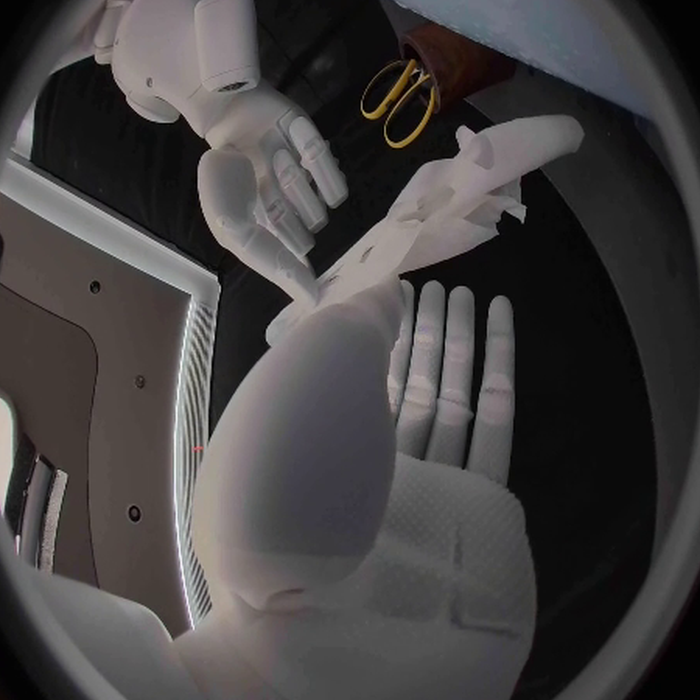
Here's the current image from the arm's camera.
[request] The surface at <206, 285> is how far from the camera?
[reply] about 120 cm
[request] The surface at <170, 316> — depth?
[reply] about 98 cm
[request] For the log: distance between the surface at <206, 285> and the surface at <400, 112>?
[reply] about 145 cm
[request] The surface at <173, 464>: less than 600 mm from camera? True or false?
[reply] false
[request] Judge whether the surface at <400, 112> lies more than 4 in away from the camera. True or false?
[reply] true
